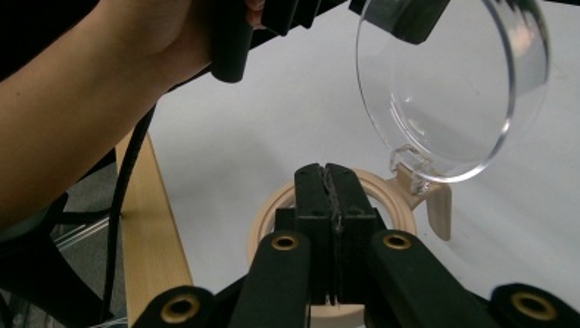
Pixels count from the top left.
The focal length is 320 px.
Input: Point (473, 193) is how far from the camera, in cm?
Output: Depth: 24.0cm.
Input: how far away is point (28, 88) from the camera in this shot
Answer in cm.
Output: Approximately 20.7cm.
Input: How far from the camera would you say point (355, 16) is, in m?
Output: It's about 0.497m away.
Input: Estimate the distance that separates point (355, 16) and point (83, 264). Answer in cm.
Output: It comes to 132.6cm.
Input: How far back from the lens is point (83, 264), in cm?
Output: Close to 124.3cm.
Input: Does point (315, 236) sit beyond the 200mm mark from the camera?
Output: No.
